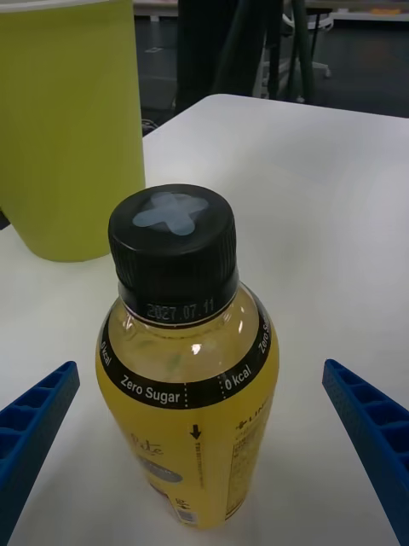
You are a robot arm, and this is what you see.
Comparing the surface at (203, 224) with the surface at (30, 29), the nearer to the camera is the surface at (203, 224).
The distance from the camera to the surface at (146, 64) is three hundred fifty-six centimetres.
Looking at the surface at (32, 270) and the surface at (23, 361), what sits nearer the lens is the surface at (23, 361).
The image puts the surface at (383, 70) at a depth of three hundred eighteen centimetres.
